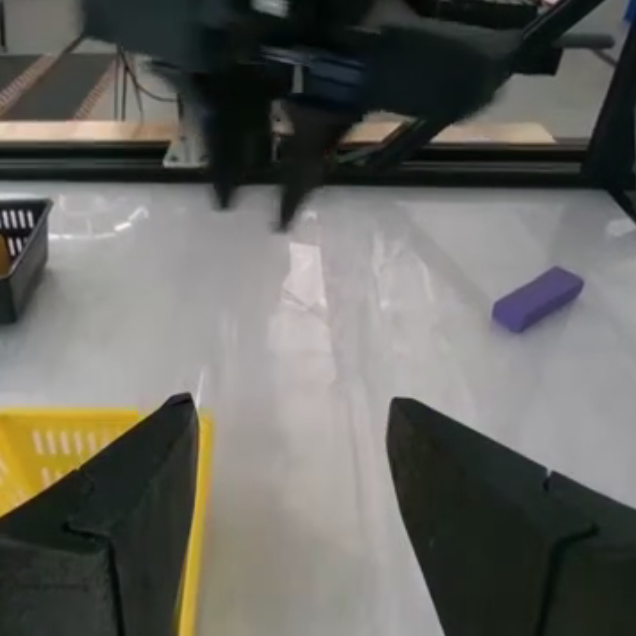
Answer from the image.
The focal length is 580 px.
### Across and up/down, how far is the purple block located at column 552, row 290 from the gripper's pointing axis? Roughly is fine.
Right by 9 in and down by 3 in.

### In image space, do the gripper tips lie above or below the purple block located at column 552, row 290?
Below.

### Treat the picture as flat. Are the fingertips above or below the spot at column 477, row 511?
Above.

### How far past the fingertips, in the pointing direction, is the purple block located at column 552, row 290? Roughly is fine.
13 in.

